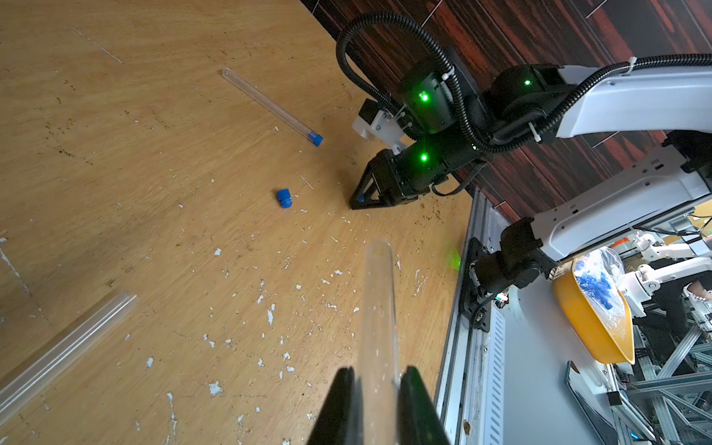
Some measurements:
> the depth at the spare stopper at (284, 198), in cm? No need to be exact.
About 38 cm from the camera.
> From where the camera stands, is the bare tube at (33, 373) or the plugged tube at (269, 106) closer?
The bare tube is closer to the camera.
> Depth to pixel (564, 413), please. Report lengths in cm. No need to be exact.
Roughly 55 cm from the viewpoint.
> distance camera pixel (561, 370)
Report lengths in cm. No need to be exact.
Pixel (561, 370) sits about 62 cm away.
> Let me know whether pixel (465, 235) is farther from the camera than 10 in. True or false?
True.
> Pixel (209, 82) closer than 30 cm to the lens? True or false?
False.
